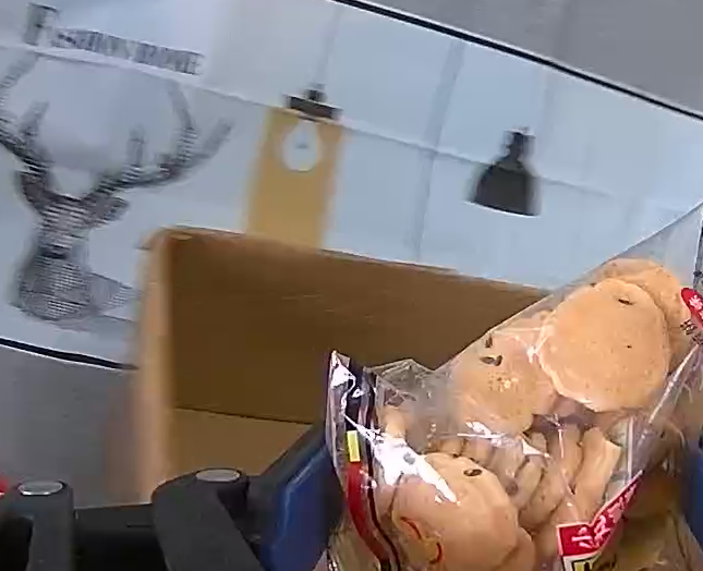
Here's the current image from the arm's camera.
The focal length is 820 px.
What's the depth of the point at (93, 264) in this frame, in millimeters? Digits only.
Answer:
525
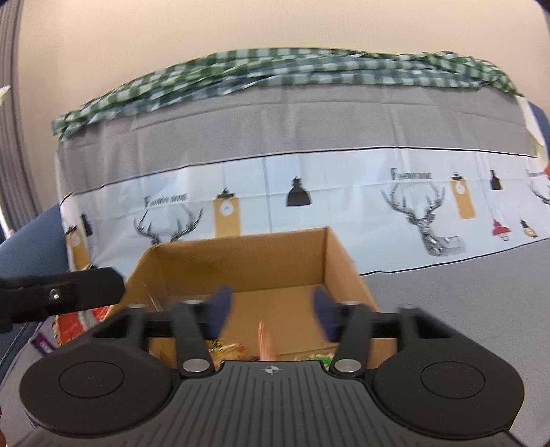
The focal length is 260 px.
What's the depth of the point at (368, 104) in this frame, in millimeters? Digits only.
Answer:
562
